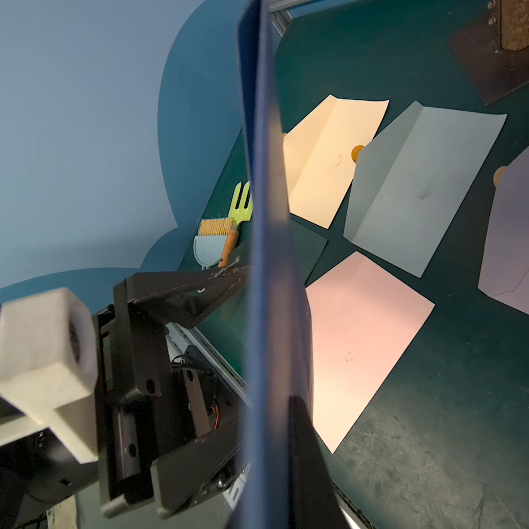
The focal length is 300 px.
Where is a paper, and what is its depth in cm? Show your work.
Position in the image: (419, 164)
Opposite edges: (367, 145), (463, 198)
Size in the image = sqrt((463 - 367)**2 + (198 - 145)**2) = 110 px
Actual size ~ 14.3 cm
Depth = focal length * actual size / size in the image = 300 * 14.3 / 110 = 39.0 cm
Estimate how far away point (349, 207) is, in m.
0.450
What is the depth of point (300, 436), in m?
0.081
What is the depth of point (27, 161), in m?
0.535
